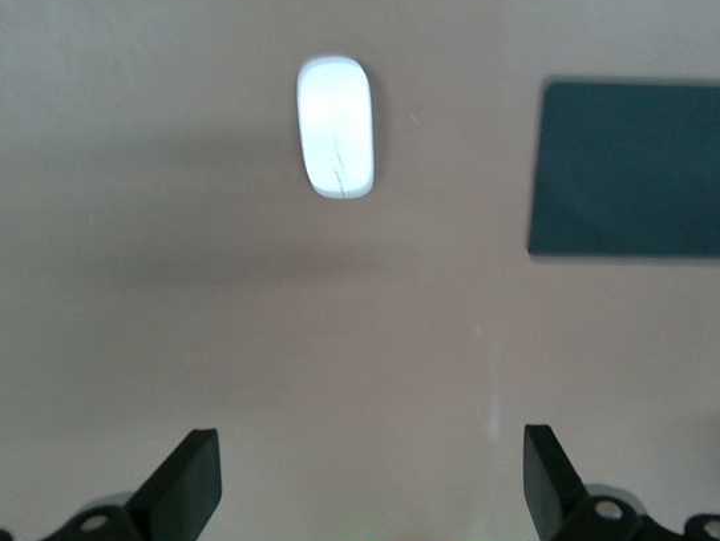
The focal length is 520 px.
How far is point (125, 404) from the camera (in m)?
0.537
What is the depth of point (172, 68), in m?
0.422
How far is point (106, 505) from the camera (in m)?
0.111
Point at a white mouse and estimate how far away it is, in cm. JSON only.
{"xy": [332, 88], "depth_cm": 42.1}
